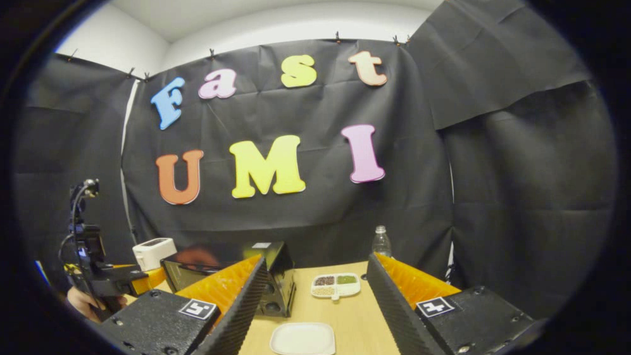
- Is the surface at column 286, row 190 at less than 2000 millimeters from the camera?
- Yes
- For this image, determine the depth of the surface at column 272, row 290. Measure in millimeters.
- About 398 millimeters
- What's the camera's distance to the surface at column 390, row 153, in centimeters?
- About 93 centimeters
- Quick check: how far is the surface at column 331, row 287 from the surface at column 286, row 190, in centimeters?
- About 52 centimeters
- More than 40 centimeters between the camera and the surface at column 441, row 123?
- Yes
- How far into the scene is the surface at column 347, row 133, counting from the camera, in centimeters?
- About 93 centimeters
